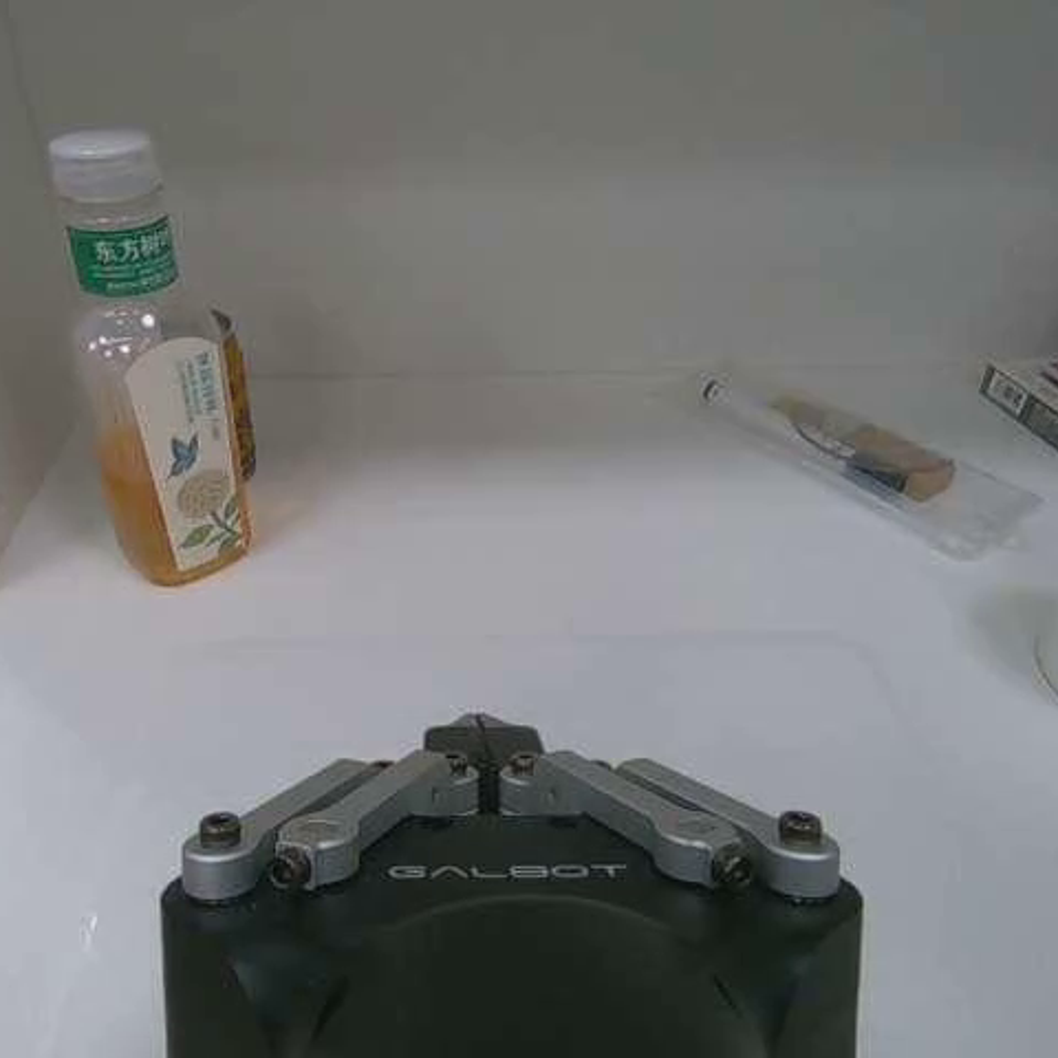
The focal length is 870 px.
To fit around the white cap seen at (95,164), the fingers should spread 0.025 m.
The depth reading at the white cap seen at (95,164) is 0.302 m.
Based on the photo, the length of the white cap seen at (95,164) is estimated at 0.035 m.
